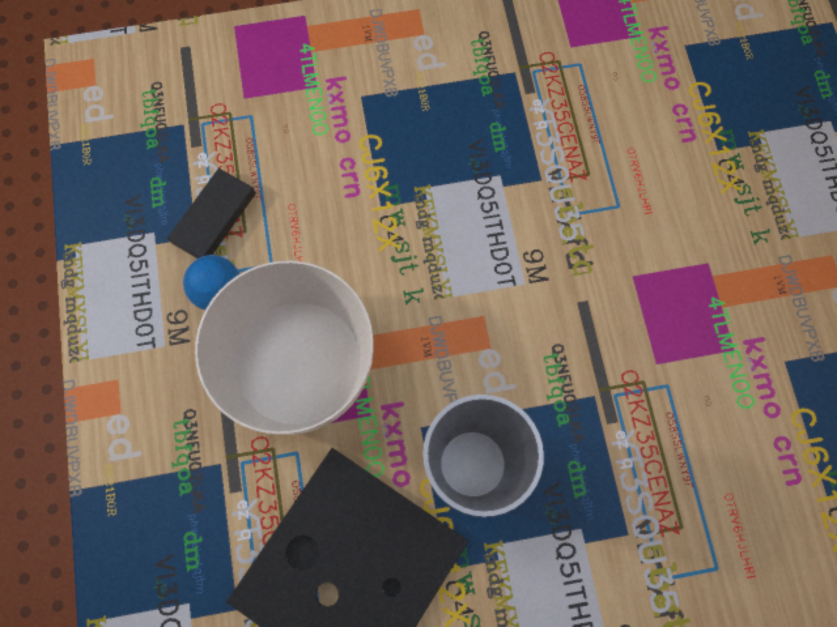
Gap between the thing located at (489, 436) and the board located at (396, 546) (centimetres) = 2.0
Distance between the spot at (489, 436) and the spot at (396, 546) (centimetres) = 10.3
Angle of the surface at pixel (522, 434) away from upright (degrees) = 7
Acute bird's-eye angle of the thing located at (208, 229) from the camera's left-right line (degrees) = 59
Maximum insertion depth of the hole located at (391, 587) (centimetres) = 0.6
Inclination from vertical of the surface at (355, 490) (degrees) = 90
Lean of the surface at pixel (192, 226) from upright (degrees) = 90
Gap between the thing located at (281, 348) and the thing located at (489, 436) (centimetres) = 5.8
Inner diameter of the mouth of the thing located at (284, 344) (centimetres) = 11.9
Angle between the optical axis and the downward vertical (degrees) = 15
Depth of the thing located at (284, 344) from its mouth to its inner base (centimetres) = 6.1
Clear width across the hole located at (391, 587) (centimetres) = 1.3
